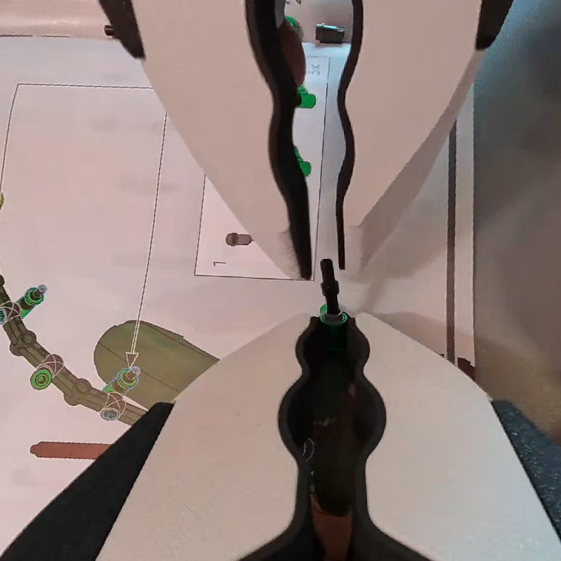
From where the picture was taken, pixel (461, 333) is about 0.142 metres away.
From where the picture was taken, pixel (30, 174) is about 0.183 metres away.
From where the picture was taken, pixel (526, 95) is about 0.173 metres away.
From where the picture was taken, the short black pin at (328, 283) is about 0.138 metres away.
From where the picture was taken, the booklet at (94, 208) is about 0.175 metres away.
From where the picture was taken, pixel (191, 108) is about 0.108 metres away.
